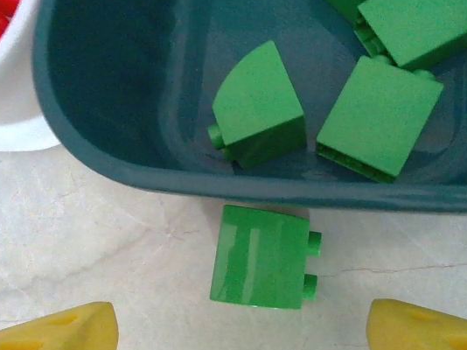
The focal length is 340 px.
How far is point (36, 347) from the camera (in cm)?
6.9
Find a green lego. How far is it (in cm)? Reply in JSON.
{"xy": [263, 248], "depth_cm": 11.4}
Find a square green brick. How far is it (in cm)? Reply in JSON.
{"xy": [419, 22], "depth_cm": 12.8}
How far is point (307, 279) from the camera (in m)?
0.124
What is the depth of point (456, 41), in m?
0.128
